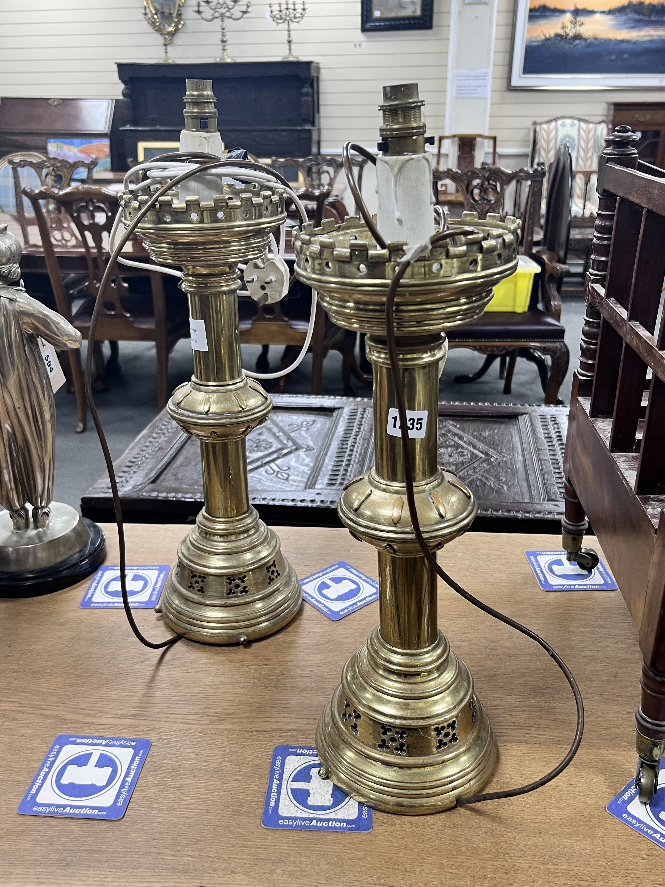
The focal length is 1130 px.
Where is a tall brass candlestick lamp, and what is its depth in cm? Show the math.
Location: (405, 658)
Edge pixels: (405, 89), (405, 813)
Size in pixels = 813 - 89 = 724 px
Real size ≈ 59.6 cm
Depth = focal length × real size / size in pixels = 1130 × 59.6 / 724 = 93.0 cm
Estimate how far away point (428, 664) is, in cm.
96.9
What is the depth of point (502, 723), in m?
1.04
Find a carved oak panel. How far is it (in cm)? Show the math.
Location: (340, 455)
Edge pixels: (88, 490), (560, 451)
Size in pixels = √((560 - 88)² + (490 - 451)²) = 474 px
Real size ≈ 66.9 cm
Depth = focal length × real size / size in pixels = 1130 × 66.9 / 474 = 159.5 cm
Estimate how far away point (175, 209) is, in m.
1.02
